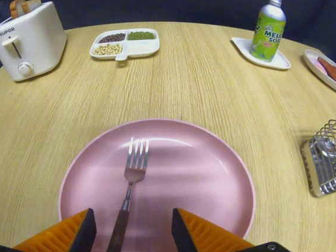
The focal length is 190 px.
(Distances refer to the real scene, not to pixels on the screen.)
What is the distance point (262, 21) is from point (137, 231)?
0.489 meters

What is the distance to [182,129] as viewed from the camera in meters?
0.246

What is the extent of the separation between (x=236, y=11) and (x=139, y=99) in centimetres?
62.2

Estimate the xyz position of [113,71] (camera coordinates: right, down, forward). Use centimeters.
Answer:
(-10.5, -12.6, 36.2)

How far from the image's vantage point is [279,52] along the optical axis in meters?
0.437

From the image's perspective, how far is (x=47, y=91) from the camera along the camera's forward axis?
12.70 inches

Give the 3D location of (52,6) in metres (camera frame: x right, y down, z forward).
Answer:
(-0.265, -0.355, 0.331)

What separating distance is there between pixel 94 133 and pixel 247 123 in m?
0.229

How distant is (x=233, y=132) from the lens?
10.68 inches

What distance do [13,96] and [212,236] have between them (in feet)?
1.447

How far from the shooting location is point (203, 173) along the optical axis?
22.2 cm

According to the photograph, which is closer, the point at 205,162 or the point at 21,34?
the point at 205,162

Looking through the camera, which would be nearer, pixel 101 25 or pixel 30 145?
pixel 30 145

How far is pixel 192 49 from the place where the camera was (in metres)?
0.428

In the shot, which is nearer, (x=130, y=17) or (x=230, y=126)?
(x=230, y=126)

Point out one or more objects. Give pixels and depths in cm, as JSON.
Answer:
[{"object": "pink plate", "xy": [212, 175], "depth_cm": 21.9}]

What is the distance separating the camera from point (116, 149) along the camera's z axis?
0.768ft

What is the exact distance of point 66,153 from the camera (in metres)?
0.236
